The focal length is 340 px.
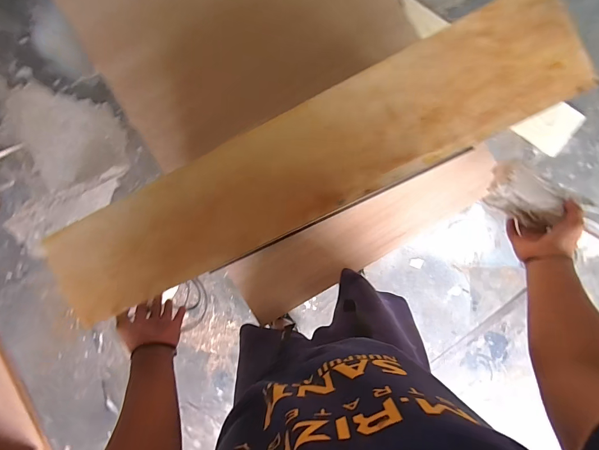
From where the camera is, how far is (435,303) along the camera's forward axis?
1264 mm

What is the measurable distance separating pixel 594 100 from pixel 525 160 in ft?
0.952

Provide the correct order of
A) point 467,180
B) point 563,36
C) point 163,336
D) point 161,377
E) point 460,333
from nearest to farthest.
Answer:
point 563,36 → point 161,377 → point 163,336 → point 467,180 → point 460,333

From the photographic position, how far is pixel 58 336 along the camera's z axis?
1.502m

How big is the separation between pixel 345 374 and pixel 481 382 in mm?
1206

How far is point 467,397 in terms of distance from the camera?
121.9 cm

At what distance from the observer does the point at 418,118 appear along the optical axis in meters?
0.391

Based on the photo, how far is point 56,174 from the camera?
4.794ft

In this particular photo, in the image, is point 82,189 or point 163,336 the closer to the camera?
point 163,336

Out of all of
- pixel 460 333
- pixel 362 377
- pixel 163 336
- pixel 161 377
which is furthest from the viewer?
pixel 460 333

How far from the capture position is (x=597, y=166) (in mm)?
1166

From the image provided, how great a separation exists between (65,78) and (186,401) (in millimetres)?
1422

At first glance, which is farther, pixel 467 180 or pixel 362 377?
pixel 467 180

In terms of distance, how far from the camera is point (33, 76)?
1.469 metres

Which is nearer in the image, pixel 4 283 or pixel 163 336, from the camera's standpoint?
pixel 163 336

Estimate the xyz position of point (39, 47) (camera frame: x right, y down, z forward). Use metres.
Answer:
(-1.079, -0.736, 1.456)

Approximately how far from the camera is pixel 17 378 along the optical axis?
5.284 ft

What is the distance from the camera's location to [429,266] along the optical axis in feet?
4.128

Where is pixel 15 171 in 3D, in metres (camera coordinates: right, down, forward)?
(-1.196, -0.227, 1.475)

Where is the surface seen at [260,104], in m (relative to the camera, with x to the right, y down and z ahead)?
(-0.097, -0.308, 0.877)

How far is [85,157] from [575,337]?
165.5 cm

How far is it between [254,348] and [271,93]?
2.030ft

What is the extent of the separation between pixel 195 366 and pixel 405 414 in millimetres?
1340
